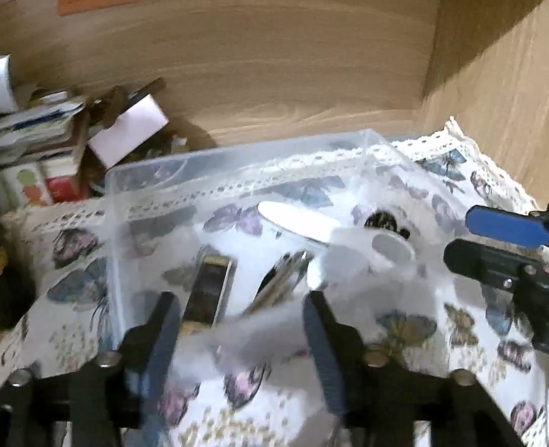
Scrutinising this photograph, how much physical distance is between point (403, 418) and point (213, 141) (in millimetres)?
367

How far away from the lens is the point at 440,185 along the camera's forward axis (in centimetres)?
23.9

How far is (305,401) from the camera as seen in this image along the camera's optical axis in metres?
0.17

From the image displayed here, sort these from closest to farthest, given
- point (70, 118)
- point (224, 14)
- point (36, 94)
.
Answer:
1. point (70, 118)
2. point (36, 94)
3. point (224, 14)

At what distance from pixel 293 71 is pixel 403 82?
8.06 inches

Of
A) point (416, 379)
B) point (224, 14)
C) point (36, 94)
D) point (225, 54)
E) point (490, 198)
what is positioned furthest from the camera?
point (490, 198)

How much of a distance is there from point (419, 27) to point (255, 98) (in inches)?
11.66

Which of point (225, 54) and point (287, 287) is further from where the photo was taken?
point (225, 54)

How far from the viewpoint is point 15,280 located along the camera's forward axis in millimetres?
181

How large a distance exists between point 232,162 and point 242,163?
11 mm

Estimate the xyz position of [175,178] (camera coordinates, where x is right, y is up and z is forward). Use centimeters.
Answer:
(-8.6, 4.0, 26.2)

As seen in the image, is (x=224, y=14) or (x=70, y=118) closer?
(x=70, y=118)

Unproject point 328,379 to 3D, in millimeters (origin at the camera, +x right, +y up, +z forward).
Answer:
(16, -43, 78)

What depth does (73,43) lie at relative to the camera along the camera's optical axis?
0.23 m

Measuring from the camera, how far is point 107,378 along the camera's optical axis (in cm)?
6.4

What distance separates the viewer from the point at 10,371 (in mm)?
149

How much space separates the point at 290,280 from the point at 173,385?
0.12 metres

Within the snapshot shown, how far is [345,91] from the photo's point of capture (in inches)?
16.15

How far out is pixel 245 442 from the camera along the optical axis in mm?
151

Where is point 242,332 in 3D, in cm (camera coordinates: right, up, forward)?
(-1.5, -5.1, 14.0)

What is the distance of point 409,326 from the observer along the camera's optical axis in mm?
220

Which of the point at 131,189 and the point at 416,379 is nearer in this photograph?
the point at 416,379

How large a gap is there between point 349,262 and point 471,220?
0.308 ft
